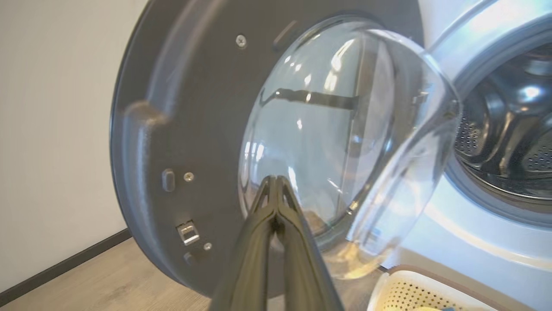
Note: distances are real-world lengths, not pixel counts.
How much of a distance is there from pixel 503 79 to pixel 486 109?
0.05m

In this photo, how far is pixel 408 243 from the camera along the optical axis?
51.7cm

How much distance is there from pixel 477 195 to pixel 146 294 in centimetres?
85.1

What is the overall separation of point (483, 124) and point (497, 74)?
8.3 centimetres

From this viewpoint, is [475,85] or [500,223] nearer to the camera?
[475,85]

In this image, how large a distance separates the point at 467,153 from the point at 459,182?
6.3cm

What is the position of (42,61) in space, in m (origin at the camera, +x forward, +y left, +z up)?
(0.537, 0.637, 0.248)

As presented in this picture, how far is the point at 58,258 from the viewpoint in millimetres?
692

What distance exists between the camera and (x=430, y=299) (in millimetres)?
454

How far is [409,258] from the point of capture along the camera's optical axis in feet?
1.75

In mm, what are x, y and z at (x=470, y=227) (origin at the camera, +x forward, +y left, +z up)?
(415, -399, -154)

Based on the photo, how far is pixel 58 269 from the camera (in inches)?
26.25

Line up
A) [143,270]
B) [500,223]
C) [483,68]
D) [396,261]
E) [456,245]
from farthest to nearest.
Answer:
[143,270] → [396,261] → [456,245] → [500,223] → [483,68]

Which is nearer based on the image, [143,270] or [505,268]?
[505,268]

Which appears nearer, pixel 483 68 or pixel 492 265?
pixel 483 68

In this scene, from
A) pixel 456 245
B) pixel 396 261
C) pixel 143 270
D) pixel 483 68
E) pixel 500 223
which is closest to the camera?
pixel 483 68

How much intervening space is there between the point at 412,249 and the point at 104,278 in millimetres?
908

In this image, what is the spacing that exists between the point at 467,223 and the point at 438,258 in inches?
4.72

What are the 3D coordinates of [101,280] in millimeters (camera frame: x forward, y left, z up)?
(639, 548, -406)

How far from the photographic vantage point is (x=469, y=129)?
36.0cm

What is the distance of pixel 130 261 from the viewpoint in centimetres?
69.8

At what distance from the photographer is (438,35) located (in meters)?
0.34

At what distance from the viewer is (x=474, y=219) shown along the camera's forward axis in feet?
1.33
